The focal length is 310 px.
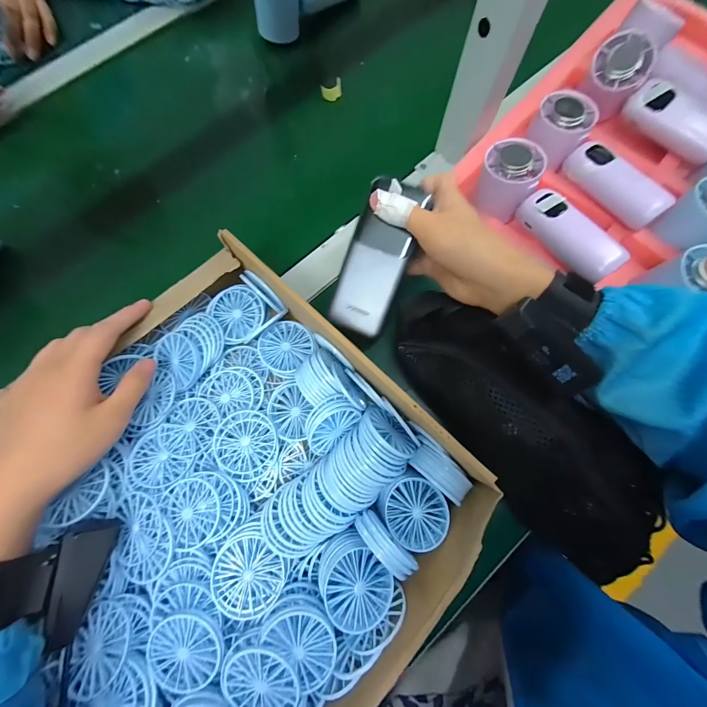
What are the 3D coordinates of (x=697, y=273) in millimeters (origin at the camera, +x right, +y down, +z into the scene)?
(278, -65, 253)

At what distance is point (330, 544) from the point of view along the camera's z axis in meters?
0.241

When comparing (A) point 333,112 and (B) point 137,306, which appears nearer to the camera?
(B) point 137,306

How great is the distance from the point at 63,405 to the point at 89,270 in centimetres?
33.3

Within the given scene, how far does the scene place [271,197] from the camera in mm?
550

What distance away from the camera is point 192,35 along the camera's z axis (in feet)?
1.625

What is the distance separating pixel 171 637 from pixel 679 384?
14.73 inches

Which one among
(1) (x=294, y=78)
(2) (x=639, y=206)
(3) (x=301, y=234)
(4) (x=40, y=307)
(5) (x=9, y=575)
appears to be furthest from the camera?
(3) (x=301, y=234)

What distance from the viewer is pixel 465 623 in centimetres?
31.8

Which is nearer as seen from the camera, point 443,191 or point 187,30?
point 443,191

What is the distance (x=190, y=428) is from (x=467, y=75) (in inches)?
15.77

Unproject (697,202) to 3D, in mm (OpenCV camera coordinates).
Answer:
(301, -132, 274)

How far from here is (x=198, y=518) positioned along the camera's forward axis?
24.4 cm

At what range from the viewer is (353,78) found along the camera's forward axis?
1.590 ft

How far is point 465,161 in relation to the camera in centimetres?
33.1

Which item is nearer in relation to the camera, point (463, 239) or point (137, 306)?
point (463, 239)

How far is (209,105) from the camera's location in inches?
24.87

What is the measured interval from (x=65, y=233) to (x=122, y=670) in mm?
465

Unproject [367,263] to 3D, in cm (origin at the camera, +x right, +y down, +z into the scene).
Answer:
(1.2, -7.7, 27.1)

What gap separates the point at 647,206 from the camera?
0.933 ft

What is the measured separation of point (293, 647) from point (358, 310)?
0.805 ft

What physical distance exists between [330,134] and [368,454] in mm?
545

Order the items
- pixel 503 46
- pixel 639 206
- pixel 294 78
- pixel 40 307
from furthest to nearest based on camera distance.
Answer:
pixel 294 78 > pixel 40 307 > pixel 639 206 > pixel 503 46
